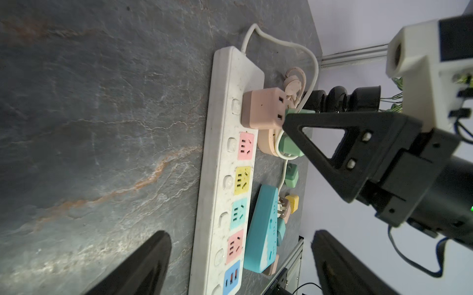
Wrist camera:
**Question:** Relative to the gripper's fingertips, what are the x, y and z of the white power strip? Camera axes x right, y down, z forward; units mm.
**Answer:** (-13, -23, 93)

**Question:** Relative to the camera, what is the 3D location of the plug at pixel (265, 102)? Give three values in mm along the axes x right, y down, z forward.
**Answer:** (29, -43, 180)

